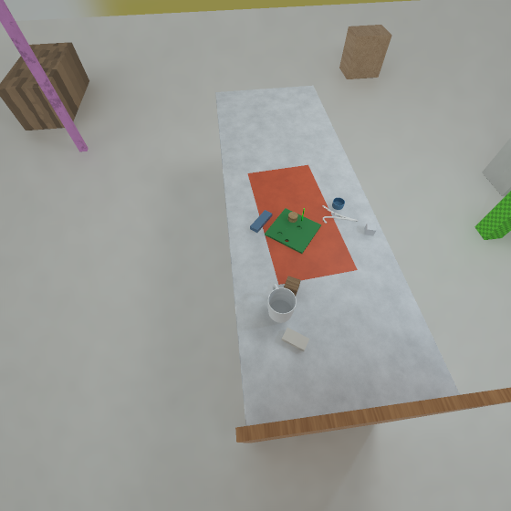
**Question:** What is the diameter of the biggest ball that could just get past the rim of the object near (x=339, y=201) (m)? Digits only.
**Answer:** 0.04

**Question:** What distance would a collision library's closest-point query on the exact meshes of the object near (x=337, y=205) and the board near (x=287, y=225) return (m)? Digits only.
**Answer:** 0.10

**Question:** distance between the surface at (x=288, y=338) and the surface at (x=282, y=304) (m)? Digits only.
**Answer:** 0.10

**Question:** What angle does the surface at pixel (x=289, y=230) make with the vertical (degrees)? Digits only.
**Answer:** 90

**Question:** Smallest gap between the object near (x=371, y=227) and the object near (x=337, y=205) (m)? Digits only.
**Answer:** 0.11

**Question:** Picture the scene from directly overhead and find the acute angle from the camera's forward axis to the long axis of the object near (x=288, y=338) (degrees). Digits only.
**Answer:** 61

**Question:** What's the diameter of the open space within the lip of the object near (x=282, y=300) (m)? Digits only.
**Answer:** 0.07

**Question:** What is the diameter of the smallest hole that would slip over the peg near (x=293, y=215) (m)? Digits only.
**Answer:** 0.03

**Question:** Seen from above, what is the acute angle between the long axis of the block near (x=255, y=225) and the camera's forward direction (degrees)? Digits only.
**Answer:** 35

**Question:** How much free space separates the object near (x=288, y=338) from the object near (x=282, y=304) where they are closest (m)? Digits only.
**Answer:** 0.02

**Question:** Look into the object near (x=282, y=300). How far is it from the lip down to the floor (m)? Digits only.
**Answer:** 0.07

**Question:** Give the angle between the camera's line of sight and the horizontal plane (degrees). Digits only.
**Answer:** 56

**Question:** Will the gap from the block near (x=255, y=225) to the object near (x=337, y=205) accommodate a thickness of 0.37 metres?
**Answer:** No

